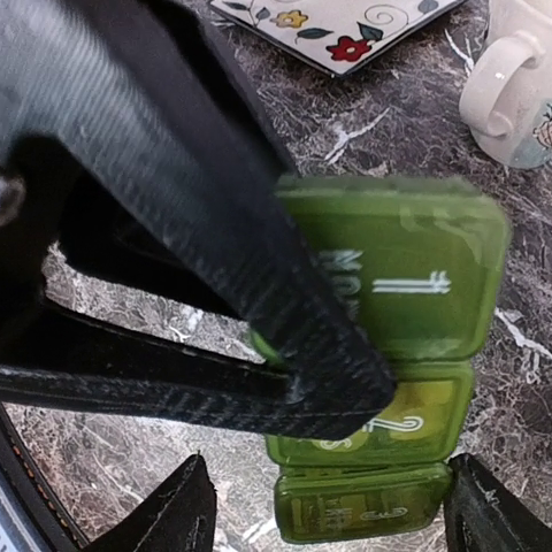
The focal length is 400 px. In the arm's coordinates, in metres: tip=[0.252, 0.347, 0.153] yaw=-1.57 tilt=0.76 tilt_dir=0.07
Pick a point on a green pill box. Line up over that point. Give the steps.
Green pill box: pixel (360, 503)
Spot straight below the gripper: (330, 477)
Gap right in the picture ≈ 0.008 m
Gap up in the picture ≈ -0.004 m
Picture right, in the arm's axes = (cos(yaw), sin(yaw)) = (cos(-1.57), sin(-1.57)) = (0.001, -1.000)
Picture up, in the arm's axes = (-sin(yaw), cos(yaw)) = (1.000, 0.001)
Move = gap right × picture right + gap up × picture up = 0.008 × (0.001, -1.000) + (-0.004) × (1.000, 0.001) = (-0.004, -0.008) m
Goal = tip + move = (0.252, 0.347) + (-0.004, -0.008) = (0.248, 0.339) m
Length of the move = √((-0.004)² + (-0.008)²) = 0.009 m
Lined up before the move (within 0.02 m)? 0.009 < 0.02, so yes
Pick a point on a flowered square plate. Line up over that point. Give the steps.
Flowered square plate: pixel (335, 35)
Spot straight below the gripper: (330, 477)
Gap right in the picture ≈ -0.003 m
Gap up in the picture ≈ 0.324 m
Picture right, in the arm's axes = (cos(yaw), sin(yaw)) = (cos(-1.57), sin(-1.57)) = (0.001, -1.000)
Picture up, in the arm's axes = (-sin(yaw), cos(yaw)) = (1.000, 0.001)
Move = gap right × picture right + gap up × picture up = -0.003 × (0.001, -1.000) + 0.324 × (1.000, 0.001) = (0.324, 0.003) m
Goal = tip + move = (0.252, 0.347) + (0.324, 0.003) = (0.576, 0.350) m
Length of the move = √(0.324² + 0.003²) = 0.324 m
Lined up before the move (within 0.02 m)? 0.324 ≥ 0.02, so no
